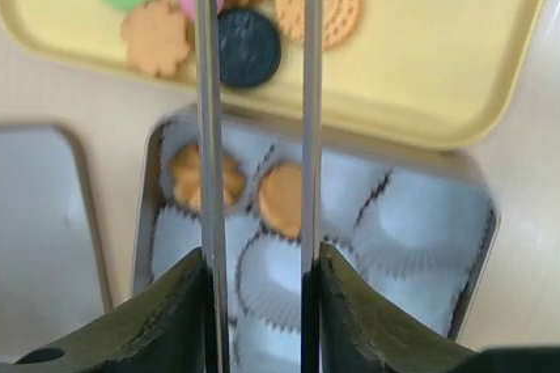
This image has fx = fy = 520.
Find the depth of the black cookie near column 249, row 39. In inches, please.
Looks like 11.5 inches.
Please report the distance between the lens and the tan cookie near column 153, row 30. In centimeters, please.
30.1 centimeters.
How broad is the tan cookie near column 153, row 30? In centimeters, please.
The tan cookie near column 153, row 30: about 3.8 centimeters.
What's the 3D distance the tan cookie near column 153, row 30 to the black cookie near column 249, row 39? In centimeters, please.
5.8 centimeters or so.
